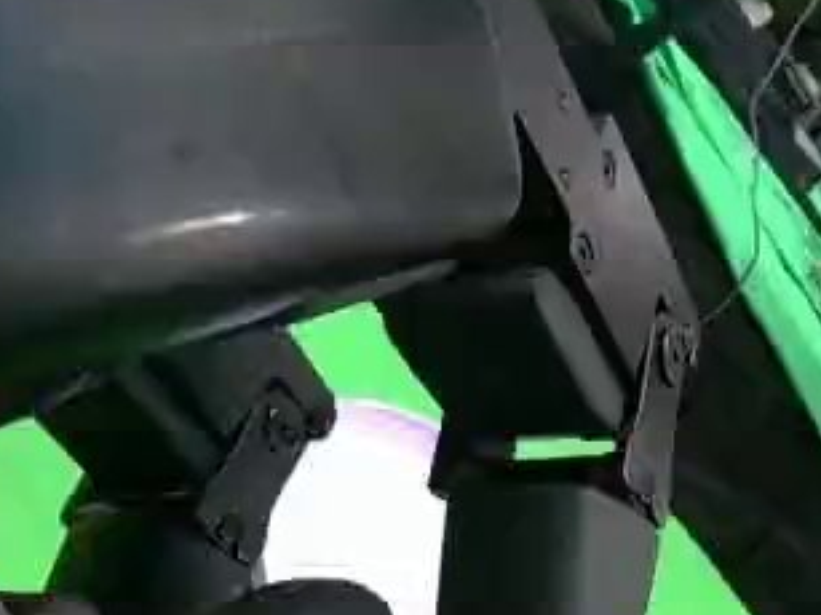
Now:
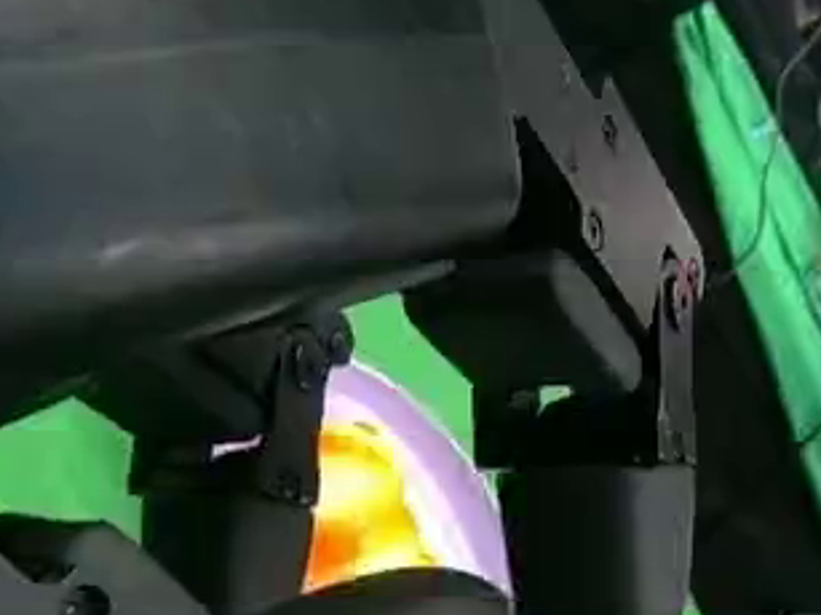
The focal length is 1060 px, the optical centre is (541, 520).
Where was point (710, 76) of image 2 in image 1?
[685, 106]
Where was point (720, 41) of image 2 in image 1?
[690, 73]
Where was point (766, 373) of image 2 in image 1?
[784, 385]
